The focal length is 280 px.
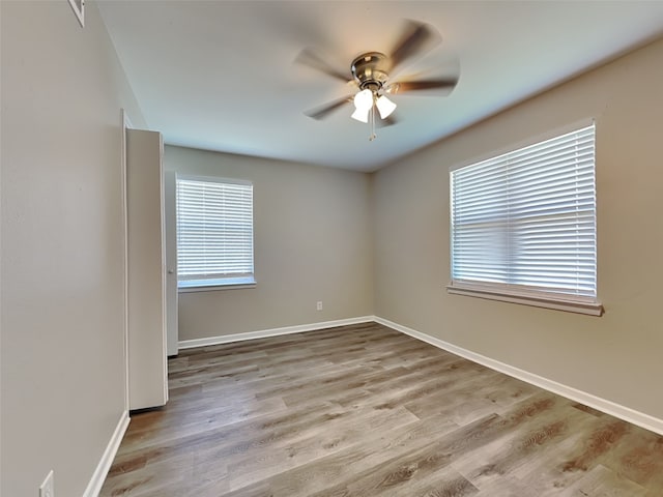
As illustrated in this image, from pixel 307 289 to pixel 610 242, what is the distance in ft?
10.5

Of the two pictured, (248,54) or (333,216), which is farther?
(333,216)

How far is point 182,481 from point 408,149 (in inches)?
143

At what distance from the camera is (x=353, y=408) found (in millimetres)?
2059

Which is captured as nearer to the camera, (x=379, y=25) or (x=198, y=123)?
(x=379, y=25)

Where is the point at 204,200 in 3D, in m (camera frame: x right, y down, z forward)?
(-1.60, -0.61, 3.50)

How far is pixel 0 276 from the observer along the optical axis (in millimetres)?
769

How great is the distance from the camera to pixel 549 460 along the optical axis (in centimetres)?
153

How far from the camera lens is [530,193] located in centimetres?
240

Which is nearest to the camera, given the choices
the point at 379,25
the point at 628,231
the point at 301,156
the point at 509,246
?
the point at 379,25

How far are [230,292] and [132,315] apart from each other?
5.36 feet

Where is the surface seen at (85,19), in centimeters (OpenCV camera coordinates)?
(-115, -108, 130)

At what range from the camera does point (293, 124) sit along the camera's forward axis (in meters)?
2.74

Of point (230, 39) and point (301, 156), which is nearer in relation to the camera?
point (230, 39)

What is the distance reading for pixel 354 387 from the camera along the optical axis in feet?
7.76

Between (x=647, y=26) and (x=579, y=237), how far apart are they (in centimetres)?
129

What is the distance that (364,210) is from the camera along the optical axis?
4496mm

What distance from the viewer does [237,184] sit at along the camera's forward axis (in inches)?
145

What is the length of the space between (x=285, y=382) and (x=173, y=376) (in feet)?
3.54

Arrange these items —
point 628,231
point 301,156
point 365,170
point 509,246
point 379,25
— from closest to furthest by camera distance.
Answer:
point 379,25
point 628,231
point 509,246
point 301,156
point 365,170

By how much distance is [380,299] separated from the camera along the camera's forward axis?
4.38m

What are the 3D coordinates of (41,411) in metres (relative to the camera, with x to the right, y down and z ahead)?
(-0.98, 0.55, 0.94)

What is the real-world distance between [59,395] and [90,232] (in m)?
0.71
